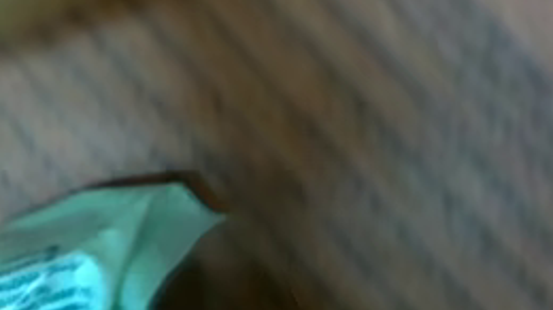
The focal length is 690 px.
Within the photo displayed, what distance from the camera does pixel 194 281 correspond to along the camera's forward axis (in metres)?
0.109

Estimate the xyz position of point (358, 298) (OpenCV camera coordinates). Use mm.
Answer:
(12, 23, 111)

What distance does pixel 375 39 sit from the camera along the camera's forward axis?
0.108 metres

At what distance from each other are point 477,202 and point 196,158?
0.142 feet

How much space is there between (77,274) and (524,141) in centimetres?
6.9

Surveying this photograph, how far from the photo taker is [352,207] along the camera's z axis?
0.110m

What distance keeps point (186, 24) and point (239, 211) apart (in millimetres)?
30

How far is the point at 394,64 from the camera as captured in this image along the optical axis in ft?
0.356

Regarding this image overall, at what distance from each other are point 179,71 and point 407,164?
0.123ft

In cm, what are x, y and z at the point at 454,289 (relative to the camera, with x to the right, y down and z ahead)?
(2.7, 2.1, 11.2)

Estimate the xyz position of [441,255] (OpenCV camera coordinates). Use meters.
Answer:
(0.025, 0.016, 0.111)

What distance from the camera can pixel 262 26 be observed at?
0.107 meters

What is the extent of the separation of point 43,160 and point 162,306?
0.099 ft

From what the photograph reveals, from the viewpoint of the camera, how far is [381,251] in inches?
4.35

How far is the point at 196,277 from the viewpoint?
4.28 inches

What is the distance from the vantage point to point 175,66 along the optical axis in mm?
106

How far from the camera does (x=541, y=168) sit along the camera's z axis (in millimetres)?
111
